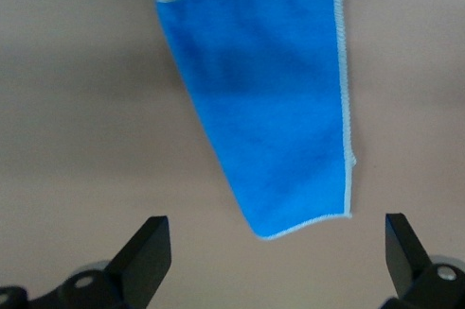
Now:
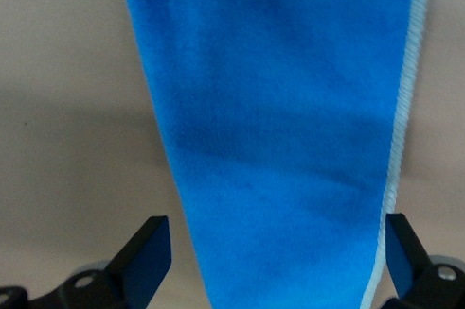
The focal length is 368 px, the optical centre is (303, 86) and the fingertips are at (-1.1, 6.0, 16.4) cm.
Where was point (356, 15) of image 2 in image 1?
[305, 26]
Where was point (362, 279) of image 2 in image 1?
[339, 184]
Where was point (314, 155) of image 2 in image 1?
[296, 113]
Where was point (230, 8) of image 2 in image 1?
[231, 36]
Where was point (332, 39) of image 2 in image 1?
[294, 42]
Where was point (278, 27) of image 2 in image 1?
[261, 41]
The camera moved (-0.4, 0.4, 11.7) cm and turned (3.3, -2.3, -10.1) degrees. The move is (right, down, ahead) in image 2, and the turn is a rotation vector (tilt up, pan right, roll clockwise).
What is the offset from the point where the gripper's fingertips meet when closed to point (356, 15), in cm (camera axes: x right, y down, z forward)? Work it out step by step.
In image 1: (305, 26)
Lens distortion: small
Corrected for the turn = (305, 26) rotated by (-3.3, 2.3, 10.1) degrees = (328, 50)
Parallax in y = 50 - 15 = 35 px
Pixels from centre = 50 - 86 = -36 px
Depth = (focal length × move down - pixels from centre × move ahead) / parallax = (368 × 0.4 - (-36) × 11.7) / 35 = (147.2 - (-421.2)) / 35 = 568.4 / 35 = 16.2 cm
Right of the camera = (x - centre x) × depth / focal length = (356 - 303) × 16.2 / 368 = 2.3 cm
Down from the camera = (y - centre y) × depth / focal length = (15 - 86) × 16.2 / 368 = -3.1 cm
From the fingertips = (right, down, depth) - fingertips = (2.3, -3.1, 16.2) - (-1.1, 6.0, 16.4) = (3.4, -9.1, -0.2) cm
Between the fingers? no
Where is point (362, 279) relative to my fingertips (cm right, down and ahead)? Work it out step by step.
In image 1: (339, 184)
Lens distortion: small
Corrected for the turn = (339, 184) rotated by (-3.3, 2.3, 10.1) degrees = (335, 214)
Parallax in y = 214 - 279 = -65 px
Pixels from centre = 214 - 86 = 128 px
Depth = (focal length × move down - pixels from centre × move ahead) / parallax = (368 × 0.4 - 128 × 11.7) / (-65) = (147.2 - 1497.6) / (-65) = -1350.4 / (-65) = 20.8 cm
Right of the camera = (x - centre x) × depth / focal length = (362 - 303) × 20.8 / 368 = 3.3 cm
Down from the camera = (y - centre y) × depth / focal length = (279 - 86) × 20.8 / 368 = 10.9 cm
From the fingertips = (right, down, depth) - fingertips = (3.3, 10.9, 20.8) - (-1.1, 6.0, 16.4) = (4.4, 4.9, 4.4) cm
Between the fingers? no
